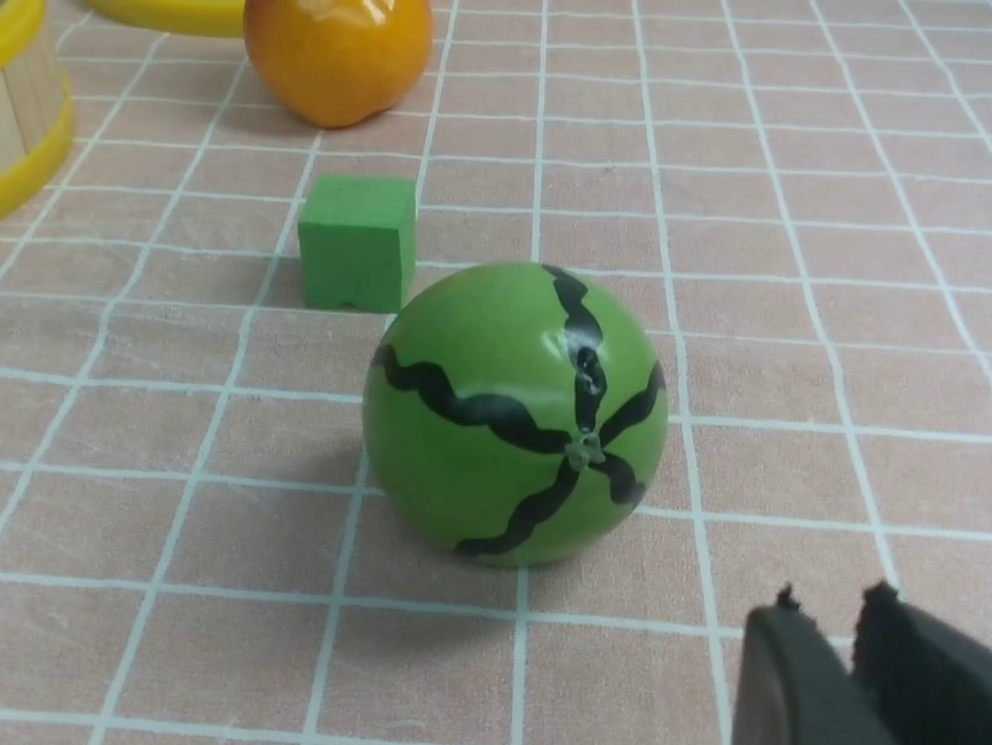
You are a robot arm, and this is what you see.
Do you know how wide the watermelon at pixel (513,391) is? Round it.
7 centimetres
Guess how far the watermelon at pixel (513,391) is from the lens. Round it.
23 centimetres
